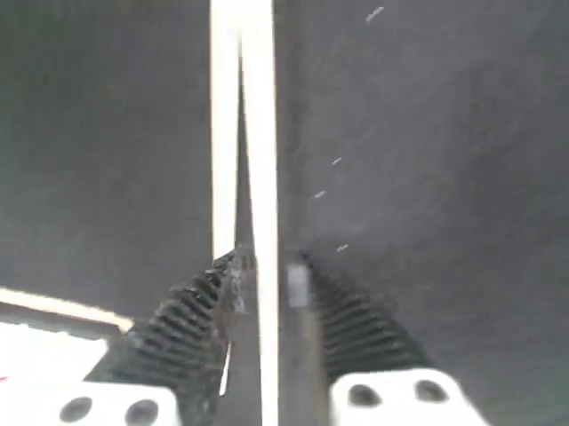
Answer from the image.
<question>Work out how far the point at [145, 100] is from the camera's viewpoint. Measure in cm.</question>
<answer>12.2</answer>
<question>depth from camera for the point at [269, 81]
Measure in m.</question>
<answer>0.120</answer>
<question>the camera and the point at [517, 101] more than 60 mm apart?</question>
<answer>yes</answer>
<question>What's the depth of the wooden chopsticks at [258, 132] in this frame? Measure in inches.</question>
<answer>5.0</answer>
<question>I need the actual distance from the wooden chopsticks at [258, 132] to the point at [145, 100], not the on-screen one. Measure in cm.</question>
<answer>3.5</answer>
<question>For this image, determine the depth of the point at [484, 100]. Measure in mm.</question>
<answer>123</answer>
